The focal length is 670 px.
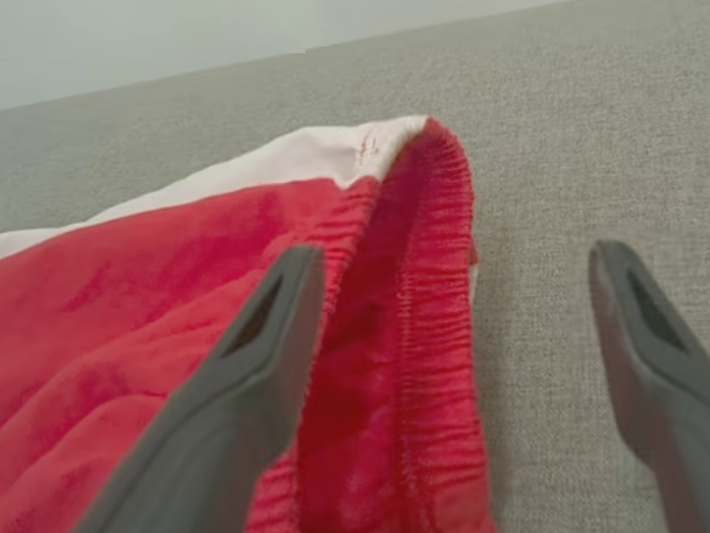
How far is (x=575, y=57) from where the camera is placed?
0.286 meters

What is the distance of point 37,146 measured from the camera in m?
0.423

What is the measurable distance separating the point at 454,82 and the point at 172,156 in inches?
5.49

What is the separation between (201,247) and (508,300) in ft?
0.301

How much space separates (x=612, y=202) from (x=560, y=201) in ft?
0.056

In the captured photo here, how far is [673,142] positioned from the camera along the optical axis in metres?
0.211

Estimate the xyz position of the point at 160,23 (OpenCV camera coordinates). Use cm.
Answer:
(-17.8, -22.9, 66.2)

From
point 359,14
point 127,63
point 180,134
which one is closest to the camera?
point 180,134

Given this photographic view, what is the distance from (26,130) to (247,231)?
0.325 metres

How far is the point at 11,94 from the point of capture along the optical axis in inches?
30.48

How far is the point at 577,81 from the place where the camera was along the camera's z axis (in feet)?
0.870

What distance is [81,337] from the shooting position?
8.69 inches

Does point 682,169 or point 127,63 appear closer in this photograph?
point 682,169

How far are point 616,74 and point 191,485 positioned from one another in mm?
246

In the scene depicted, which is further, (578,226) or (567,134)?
(567,134)

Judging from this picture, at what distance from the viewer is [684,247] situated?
175 millimetres

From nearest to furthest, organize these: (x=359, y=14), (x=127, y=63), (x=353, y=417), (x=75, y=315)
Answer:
1. (x=353, y=417)
2. (x=75, y=315)
3. (x=359, y=14)
4. (x=127, y=63)

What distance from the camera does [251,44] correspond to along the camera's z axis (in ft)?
2.106

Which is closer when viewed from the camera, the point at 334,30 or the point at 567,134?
the point at 567,134

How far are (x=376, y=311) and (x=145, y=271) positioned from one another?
8.9cm

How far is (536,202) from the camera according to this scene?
0.213 metres

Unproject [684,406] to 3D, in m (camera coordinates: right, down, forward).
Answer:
(0.039, 0.017, 0.074)

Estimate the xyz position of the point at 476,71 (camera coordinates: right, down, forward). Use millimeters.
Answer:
(58, -93, 309)
